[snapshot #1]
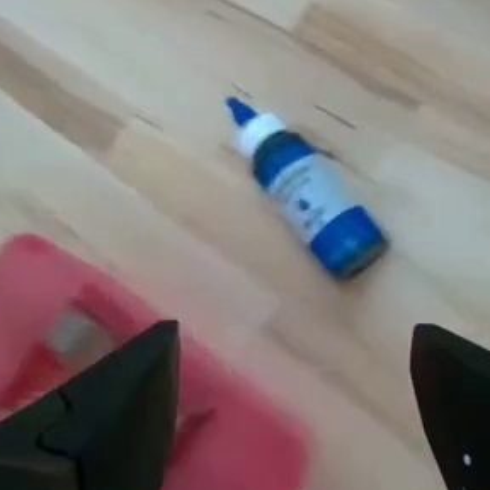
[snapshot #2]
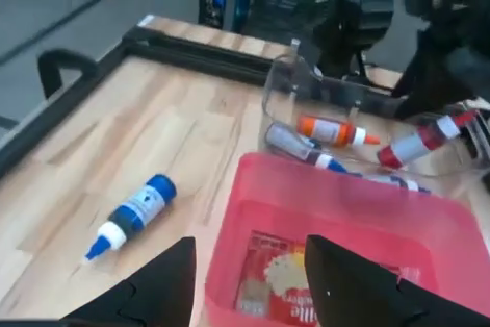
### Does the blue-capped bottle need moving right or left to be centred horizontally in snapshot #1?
Left

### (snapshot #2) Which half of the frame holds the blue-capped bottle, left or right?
Left

